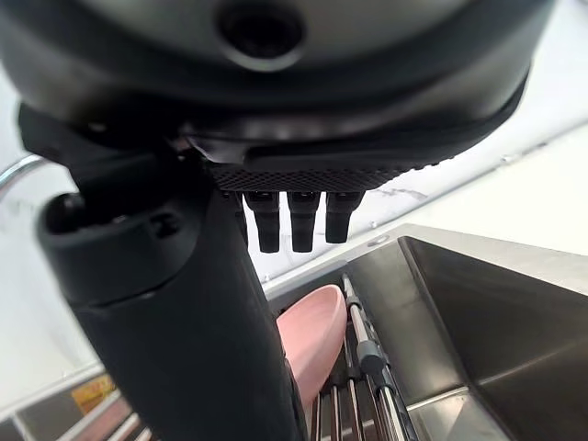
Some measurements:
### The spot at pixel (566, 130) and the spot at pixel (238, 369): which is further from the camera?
spot at pixel (566, 130)

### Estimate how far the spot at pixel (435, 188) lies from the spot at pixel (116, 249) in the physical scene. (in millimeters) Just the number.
548

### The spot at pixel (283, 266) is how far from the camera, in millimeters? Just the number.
583

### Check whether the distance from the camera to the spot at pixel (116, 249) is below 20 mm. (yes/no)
No

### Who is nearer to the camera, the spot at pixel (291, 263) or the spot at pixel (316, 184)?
spot at pixel (316, 184)

